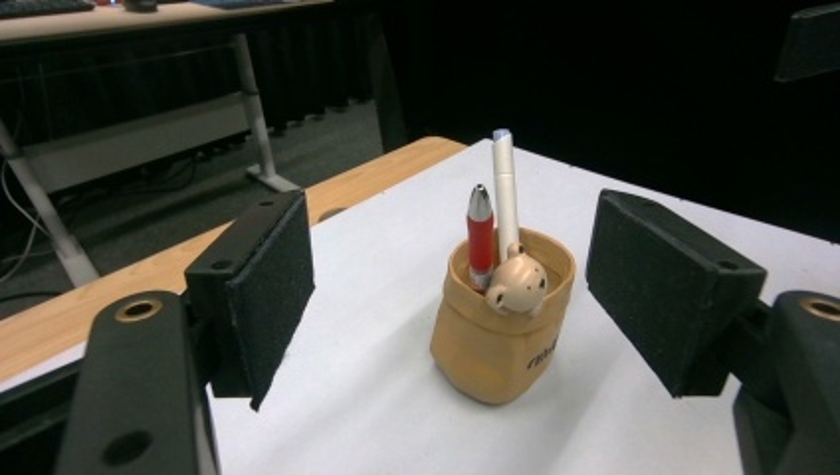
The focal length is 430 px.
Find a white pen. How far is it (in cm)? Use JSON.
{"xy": [502, 139], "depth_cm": 26.5}
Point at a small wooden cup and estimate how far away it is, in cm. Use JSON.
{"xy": [492, 347], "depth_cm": 23.3}
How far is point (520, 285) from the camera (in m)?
0.201
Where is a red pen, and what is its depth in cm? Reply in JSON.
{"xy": [480, 212], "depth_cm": 17.5}
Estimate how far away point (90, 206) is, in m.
1.768
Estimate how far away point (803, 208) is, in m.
0.672
